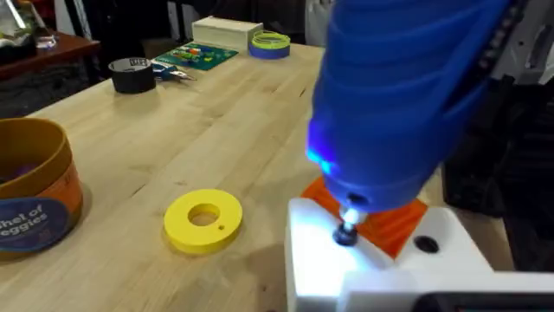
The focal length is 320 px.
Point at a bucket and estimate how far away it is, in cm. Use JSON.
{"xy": [35, 185], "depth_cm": 29.5}
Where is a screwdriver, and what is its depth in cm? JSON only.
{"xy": [407, 96], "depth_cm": 10.2}
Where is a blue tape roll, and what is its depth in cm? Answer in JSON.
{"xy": [270, 53], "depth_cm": 86.1}
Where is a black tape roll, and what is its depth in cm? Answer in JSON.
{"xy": [134, 73], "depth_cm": 64.1}
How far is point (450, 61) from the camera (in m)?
0.097
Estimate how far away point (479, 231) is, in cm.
37.9
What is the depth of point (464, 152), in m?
0.431
